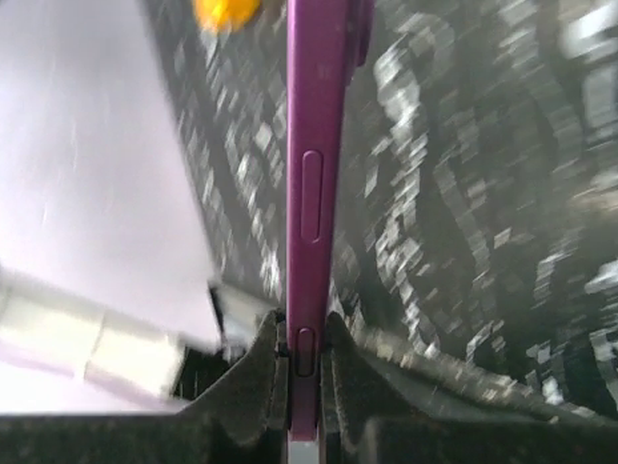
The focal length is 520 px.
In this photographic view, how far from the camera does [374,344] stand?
437 millimetres

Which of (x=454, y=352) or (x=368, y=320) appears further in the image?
(x=368, y=320)

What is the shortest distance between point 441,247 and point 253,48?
271mm

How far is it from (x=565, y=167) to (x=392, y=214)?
141 mm

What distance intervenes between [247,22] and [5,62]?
449 mm

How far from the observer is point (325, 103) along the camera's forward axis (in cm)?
8.3

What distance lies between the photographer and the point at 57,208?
77.0 centimetres

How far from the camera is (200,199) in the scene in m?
0.793

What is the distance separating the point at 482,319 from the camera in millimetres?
306

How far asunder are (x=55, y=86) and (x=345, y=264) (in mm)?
562

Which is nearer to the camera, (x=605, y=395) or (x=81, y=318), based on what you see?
(x=605, y=395)

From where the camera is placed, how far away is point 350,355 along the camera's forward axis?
0.356ft

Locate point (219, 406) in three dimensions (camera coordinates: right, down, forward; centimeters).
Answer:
(-1.4, 2.8, 8.2)

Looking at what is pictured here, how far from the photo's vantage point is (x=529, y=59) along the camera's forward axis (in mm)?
233

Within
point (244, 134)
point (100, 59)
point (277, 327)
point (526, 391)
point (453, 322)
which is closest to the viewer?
point (277, 327)

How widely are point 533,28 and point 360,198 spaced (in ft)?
0.601

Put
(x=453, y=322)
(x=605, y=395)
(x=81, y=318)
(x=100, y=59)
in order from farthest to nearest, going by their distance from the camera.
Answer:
(x=100, y=59) → (x=81, y=318) → (x=453, y=322) → (x=605, y=395)

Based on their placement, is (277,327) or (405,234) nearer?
(277,327)

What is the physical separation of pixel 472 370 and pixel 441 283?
59mm

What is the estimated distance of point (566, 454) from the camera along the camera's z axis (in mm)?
32

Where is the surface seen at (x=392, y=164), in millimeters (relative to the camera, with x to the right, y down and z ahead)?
(55, -44, 344)

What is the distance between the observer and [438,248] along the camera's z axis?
12.75 inches

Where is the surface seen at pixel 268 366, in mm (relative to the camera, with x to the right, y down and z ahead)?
(-8, 26, 102)
